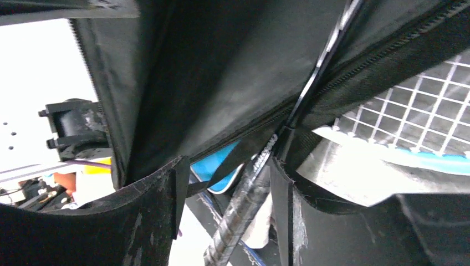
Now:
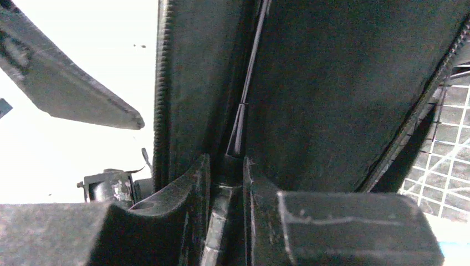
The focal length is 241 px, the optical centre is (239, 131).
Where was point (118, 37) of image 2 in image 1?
out of view
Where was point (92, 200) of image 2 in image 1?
[61, 134]
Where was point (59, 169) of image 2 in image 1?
[21, 104]
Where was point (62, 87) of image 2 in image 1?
out of view
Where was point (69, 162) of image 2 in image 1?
[32, 96]
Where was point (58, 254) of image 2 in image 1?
on the gripper
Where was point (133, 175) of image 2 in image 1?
hidden
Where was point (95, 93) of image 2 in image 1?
out of view
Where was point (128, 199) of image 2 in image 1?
[103, 132]
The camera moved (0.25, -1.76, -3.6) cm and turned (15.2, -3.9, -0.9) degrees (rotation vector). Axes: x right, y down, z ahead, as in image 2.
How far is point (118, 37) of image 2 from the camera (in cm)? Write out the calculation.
Same point in image 1: out of view, so can't triangulate
Depth by eye ≈ 58.5 cm
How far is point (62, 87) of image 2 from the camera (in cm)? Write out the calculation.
Same point in image 1: out of view, so can't triangulate
Depth by eye ≈ 12.9 cm
